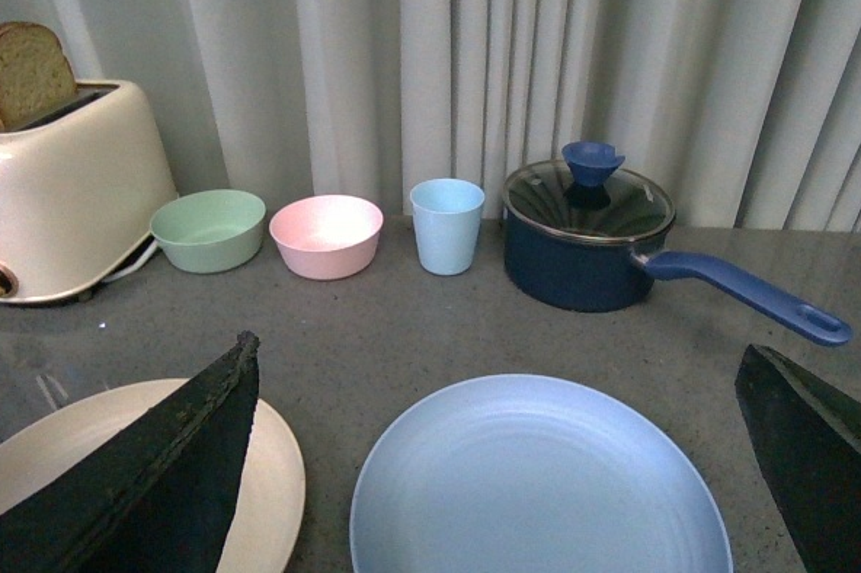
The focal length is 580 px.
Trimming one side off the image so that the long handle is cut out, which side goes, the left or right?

right

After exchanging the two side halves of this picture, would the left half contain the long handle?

yes

